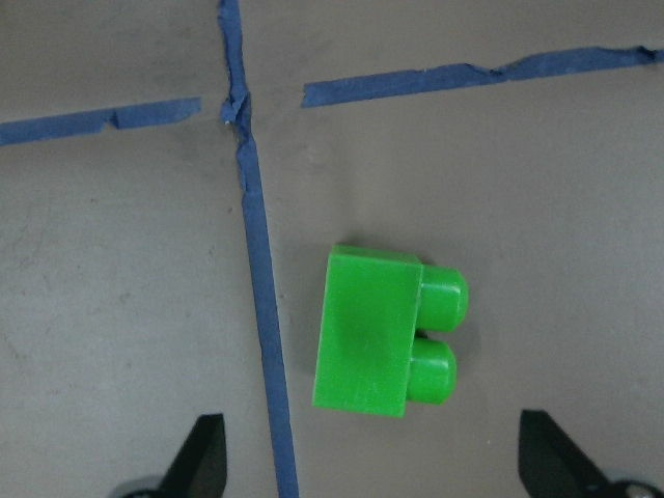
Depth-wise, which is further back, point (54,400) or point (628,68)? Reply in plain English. For point (54,400) versus point (628,68), the deeper object is point (54,400).
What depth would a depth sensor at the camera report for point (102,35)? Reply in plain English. From where the picture was taken, point (102,35) is about 8.4 inches away.
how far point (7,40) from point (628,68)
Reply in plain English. The segment joining point (7,40) and point (628,68) has a length of 10.8 inches.
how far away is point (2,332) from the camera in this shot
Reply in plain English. Point (2,332) is at a depth of 9.2 inches.
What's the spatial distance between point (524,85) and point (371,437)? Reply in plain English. Going straight from point (524,85) to point (371,437) covers 6.8 inches.
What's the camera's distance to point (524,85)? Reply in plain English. Point (524,85) lies at roughly 8.1 inches from the camera.
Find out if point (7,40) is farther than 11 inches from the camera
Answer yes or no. No.
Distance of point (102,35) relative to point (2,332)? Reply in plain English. The actual distance between point (2,332) and point (102,35) is close to 5.9 inches.
